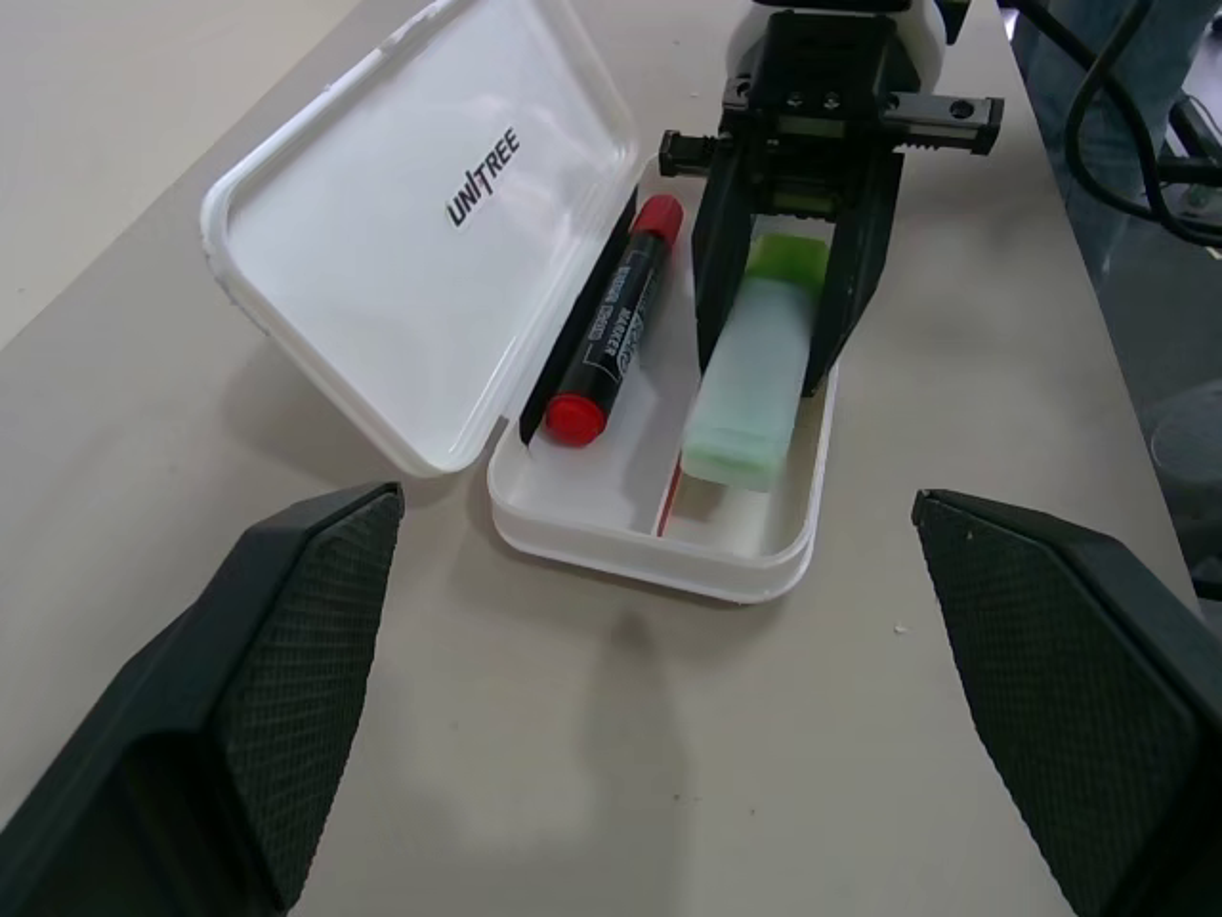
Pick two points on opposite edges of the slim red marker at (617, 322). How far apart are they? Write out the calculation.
Physical span ≈ 1.5 cm
Edge pixels: (595, 312), (640, 333)
Span in the image = √((640 − 595)² + (333 − 312)²) = 50 px
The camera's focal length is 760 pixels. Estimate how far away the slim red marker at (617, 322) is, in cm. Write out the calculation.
Distance = focal length × physical span ÷ span in the image = 760 × 1.5 ÷ 50 = 22.8 cm
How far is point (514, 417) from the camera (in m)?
0.21
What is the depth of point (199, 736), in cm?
5.6
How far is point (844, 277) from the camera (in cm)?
19.9
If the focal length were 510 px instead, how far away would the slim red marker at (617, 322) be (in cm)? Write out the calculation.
Distance = focal length × physical span ÷ span in the image = 510 × 1.5 ÷ 50 = 15.3 cm
